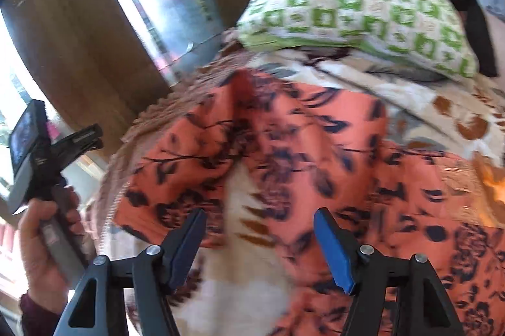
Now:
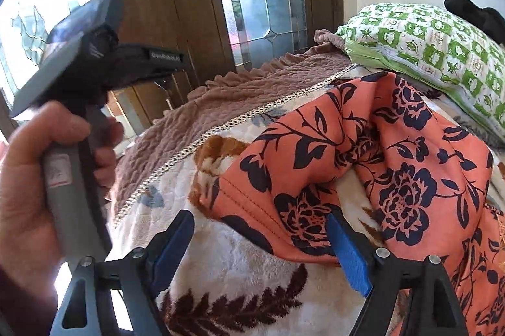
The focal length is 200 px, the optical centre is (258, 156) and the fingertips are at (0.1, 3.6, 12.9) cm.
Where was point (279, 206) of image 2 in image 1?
[160, 212]
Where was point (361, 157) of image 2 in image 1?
[246, 149]
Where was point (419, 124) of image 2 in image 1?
[270, 106]
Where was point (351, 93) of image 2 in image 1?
[211, 102]
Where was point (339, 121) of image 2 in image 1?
[194, 135]
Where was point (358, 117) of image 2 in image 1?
[221, 120]
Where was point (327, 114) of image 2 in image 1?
[182, 134]
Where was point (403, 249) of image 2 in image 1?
[278, 226]
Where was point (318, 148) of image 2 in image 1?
[173, 165]
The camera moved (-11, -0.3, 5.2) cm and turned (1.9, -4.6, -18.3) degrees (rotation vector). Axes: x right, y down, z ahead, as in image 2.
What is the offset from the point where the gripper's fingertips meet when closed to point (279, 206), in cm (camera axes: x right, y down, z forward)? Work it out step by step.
Same point in image 1: (160, 212)
Lens distortion: too large to triangulate
Depth by eye: about 13.5 cm
Right of the camera = (x - centre x) * depth / focal length = (279 - 258) * 13.5 / 200 = 1.4 cm
Down from the camera = (y - centre y) * depth / focal length = (206 - 156) * 13.5 / 200 = 3.4 cm
Offset = (right, down, depth) - fingertips = (1.4, 3.4, 13.5) - (0.1, 3.6, 12.9) = (1.3, -0.2, 0.6) cm
Between the fingers? maybe
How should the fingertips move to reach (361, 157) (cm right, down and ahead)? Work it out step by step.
Same point in image 1: (246, 149)
Lens distortion: too large to triangulate
Depth by eye: about 19.9 cm
Right of the camera: about 11.4 cm
Down from the camera: about 0.1 cm
Offset = (right, down, depth) - fingertips = (11.4, 0.1, 19.9) - (0.1, 3.6, 12.9) = (11.3, -3.5, 7.0) cm
Between the fingers? no
